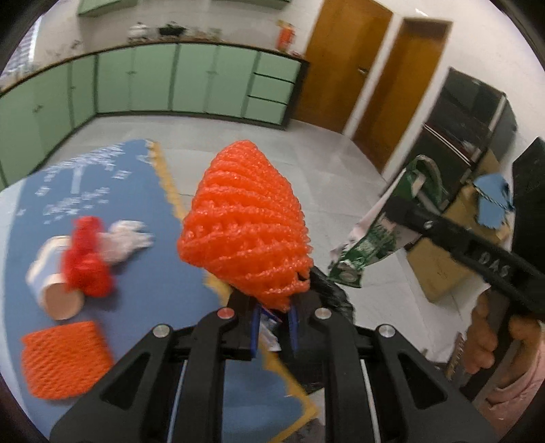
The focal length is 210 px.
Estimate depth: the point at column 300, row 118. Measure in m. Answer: 2.39m
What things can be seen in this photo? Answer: There is a blue table covering, a speckled red-orange object, red and white items, a dark bag, a shiny silver and green item, a hand, green cabinets and black gripper parts.
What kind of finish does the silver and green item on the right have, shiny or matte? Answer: Shiny
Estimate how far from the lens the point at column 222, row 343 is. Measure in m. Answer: 0.06m
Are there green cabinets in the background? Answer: Yes, along the back of the room.
